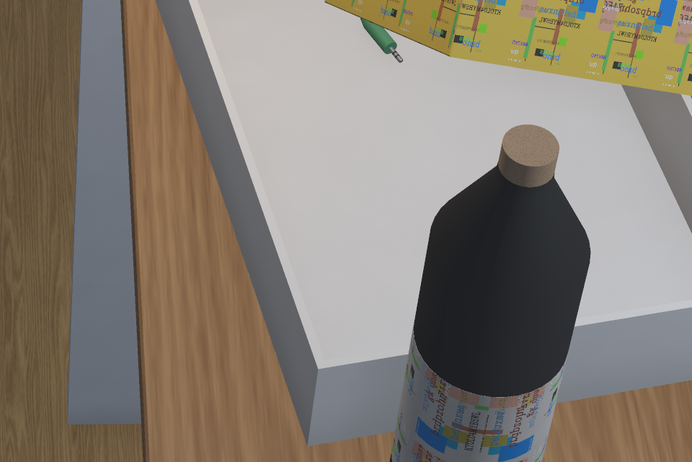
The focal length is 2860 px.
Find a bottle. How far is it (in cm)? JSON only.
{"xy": [494, 313], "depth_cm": 152.4}
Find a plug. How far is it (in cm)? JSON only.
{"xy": [382, 39], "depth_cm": 195.8}
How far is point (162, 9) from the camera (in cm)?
196.1
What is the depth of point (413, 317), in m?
1.808
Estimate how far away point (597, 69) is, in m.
1.808
